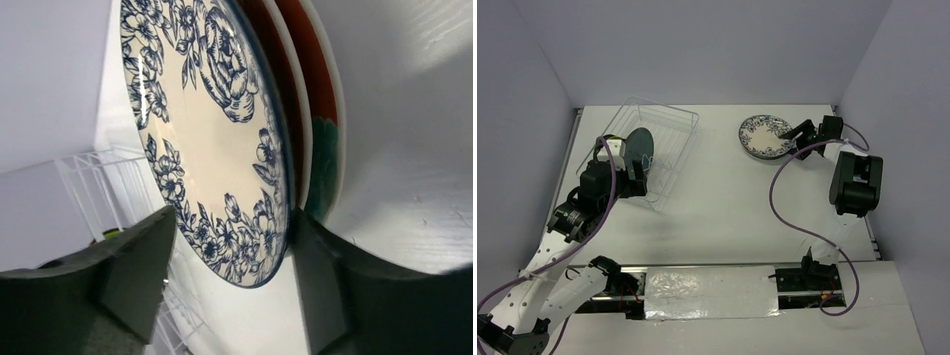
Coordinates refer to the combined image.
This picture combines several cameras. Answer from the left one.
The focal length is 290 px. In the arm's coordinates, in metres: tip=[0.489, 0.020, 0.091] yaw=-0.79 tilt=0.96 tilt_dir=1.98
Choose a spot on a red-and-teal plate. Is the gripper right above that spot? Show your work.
Red-and-teal plate: at (321, 140)
Where the gripper would land: (319, 171)
Offset right in the image ≈ 0.020 m
Offset up in the image ≈ 0.038 m
Image right, in the arm's axes = (cos(yaw), sin(yaw)) = (cos(-0.79), sin(-0.79)) = (0.704, -0.710)
Image up, in the arm's axes = (-sin(yaw), cos(yaw)) = (0.710, 0.704)
Move = offset right × image right + offset up × image up = 0.020 × (0.704, -0.710) + 0.038 × (0.710, 0.704) = (0.041, 0.013) m
Goal = tip + move = (0.489, 0.020) + (0.041, 0.013) = (0.530, 0.033) m
Distance to move = √(0.041² + 0.013²) = 0.043 m
Lined up (within 0.02 m)? 0.043 ≥ 0.02, so no
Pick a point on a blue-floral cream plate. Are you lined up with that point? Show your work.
Blue-floral cream plate: at (214, 126)
Where the gripper would land: (319, 171)
Offset right in the image ≈ -0.067 m
Offset up in the image ≈ 0.016 m
Image right, in the arm's axes = (cos(yaw), sin(yaw)) = (cos(-0.79), sin(-0.79)) = (0.704, -0.710)
Image up, in the arm's axes = (-sin(yaw), cos(yaw)) = (0.710, 0.704)
Move = offset right × image right + offset up × image up = -0.067 × (0.704, -0.710) + 0.016 × (0.710, 0.704) = (-0.036, 0.059) m
Goal = tip + move = (0.489, 0.020) + (-0.036, 0.059) = (0.453, 0.079) m
Distance to move = √((-0.036)² + 0.059²) = 0.069 m
Lined up (within 0.02 m)? 0.069 ≥ 0.02, so no
